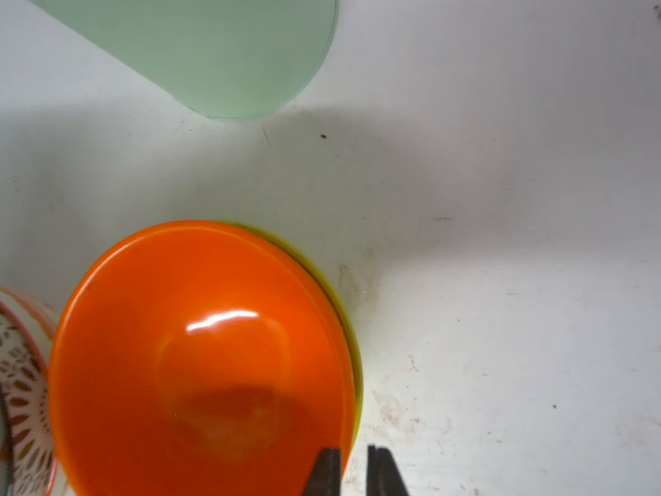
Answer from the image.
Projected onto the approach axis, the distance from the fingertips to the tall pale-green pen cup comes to 0.069 metres.
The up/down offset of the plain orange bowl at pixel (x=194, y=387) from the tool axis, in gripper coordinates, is 0.023 metres down.
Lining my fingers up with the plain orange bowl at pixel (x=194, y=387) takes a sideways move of 0.063 metres to the left.
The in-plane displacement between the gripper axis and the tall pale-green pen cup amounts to 0.052 metres to the left and 0.099 metres up.
